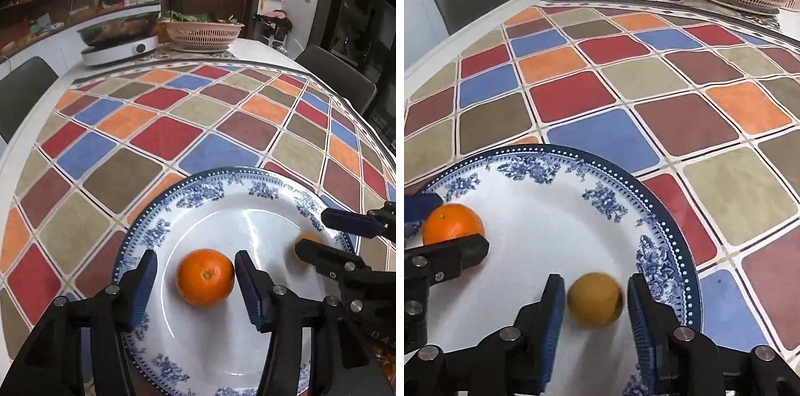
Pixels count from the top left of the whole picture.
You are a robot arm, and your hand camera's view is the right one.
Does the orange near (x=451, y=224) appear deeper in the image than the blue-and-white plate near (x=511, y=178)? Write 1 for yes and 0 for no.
0
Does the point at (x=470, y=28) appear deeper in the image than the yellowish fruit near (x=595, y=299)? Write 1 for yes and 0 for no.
1
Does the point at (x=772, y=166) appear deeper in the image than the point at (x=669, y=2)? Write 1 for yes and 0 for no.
0
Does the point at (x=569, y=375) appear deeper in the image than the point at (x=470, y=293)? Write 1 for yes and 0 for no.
0
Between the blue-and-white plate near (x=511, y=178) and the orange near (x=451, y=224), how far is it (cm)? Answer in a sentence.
The Euclidean distance from the orange near (x=451, y=224) to the blue-and-white plate near (x=511, y=178) measures 5.8 cm.
